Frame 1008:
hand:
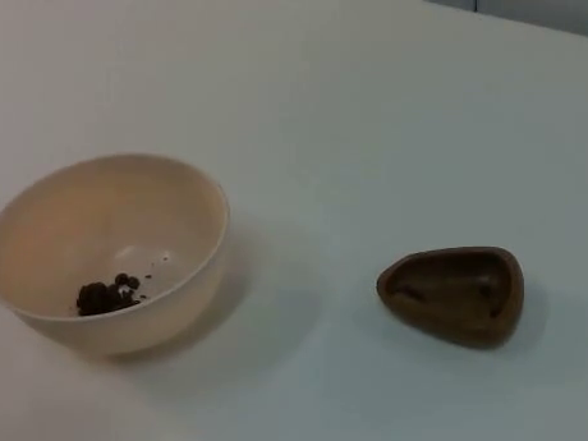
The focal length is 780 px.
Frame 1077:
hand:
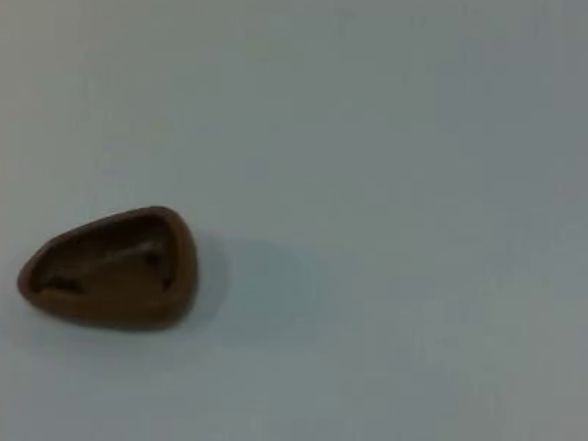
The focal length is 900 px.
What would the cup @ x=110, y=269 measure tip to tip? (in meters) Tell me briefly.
About 0.10 meters, I think.
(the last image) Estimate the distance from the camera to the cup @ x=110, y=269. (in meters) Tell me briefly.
0.50 meters.
